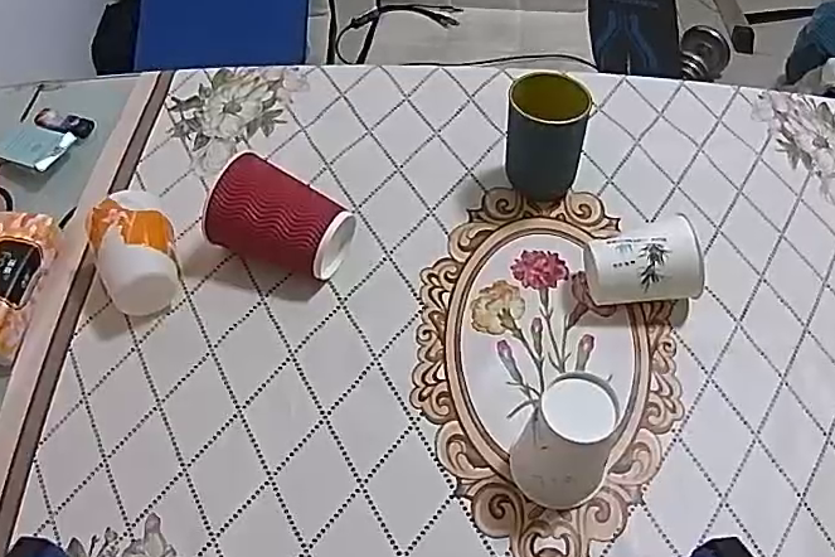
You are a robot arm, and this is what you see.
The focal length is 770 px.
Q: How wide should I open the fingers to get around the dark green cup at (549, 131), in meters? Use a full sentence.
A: Edge to edge, the dark green cup at (549, 131) spans 0.065 m.
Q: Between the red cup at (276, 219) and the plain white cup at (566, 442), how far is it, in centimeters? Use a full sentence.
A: The direct distance between the plain white cup at (566, 442) and the red cup at (276, 219) works out to 28.8 cm.
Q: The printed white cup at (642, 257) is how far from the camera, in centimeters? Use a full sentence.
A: Relative to the camera, the printed white cup at (642, 257) sits at a depth of 57.0 cm.
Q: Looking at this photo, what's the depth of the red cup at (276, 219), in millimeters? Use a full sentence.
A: The camera sees the red cup at (276, 219) at a depth of 606 mm.
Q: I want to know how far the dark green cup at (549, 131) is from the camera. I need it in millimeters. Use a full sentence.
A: The depth of the dark green cup at (549, 131) is 607 mm.
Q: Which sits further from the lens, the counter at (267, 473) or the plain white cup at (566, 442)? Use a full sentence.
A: Ranking the plain white cup at (566, 442) and the counter at (267, 473) by depth, the farther comes out as the counter.
